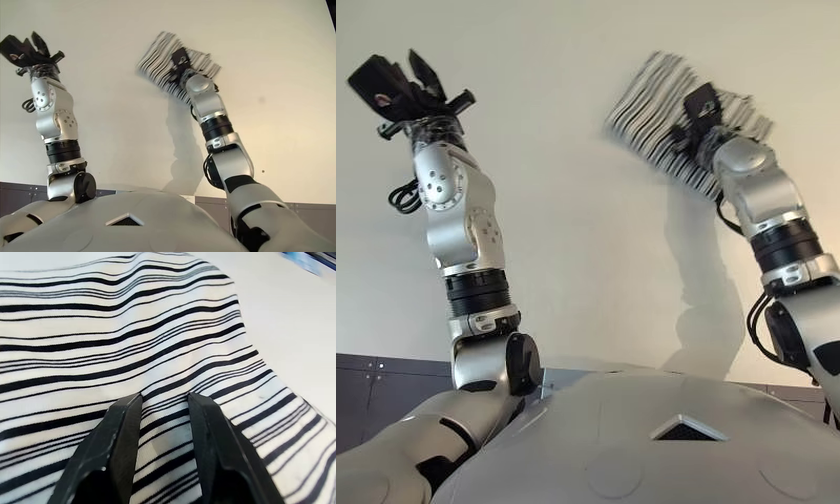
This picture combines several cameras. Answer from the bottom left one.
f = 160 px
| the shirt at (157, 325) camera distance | 123 mm. |
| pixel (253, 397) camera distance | 114 mm. |
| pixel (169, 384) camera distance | 106 mm. |
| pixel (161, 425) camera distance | 97 mm. |
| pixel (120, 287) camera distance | 132 mm. |
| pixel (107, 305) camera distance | 123 mm. |
